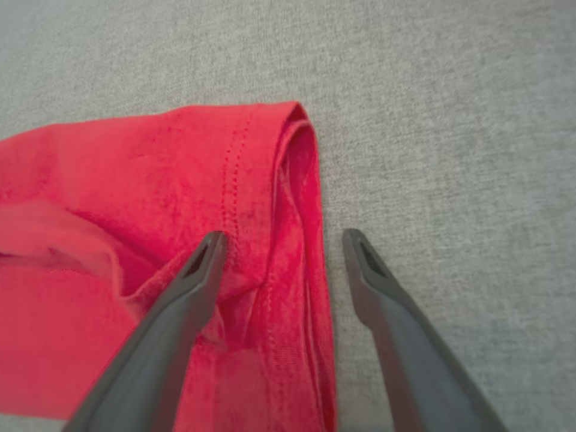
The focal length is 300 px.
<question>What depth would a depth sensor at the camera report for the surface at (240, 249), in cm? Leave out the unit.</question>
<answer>9.7</answer>
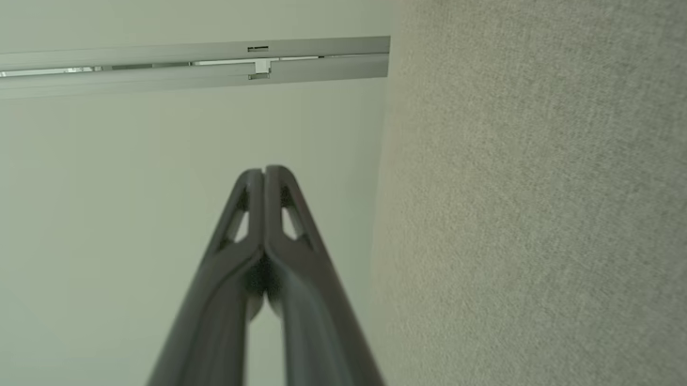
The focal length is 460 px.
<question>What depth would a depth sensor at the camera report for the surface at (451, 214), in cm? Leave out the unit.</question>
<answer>27.2</answer>
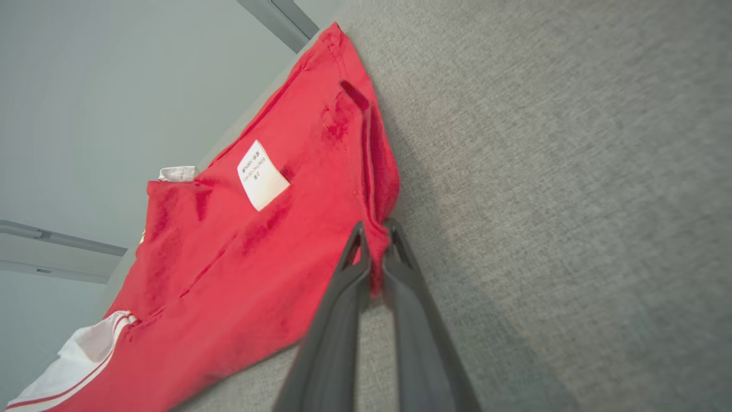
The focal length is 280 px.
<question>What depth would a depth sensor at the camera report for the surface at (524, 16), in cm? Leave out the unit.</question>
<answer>12.1</answer>
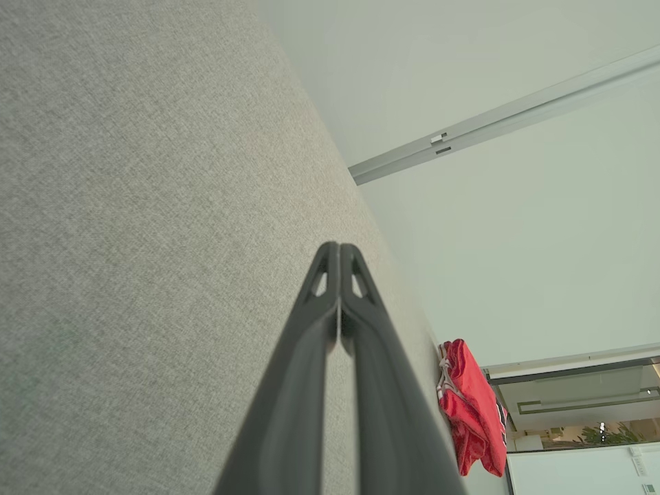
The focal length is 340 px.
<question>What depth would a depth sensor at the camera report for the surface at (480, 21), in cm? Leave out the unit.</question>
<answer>58.1</answer>
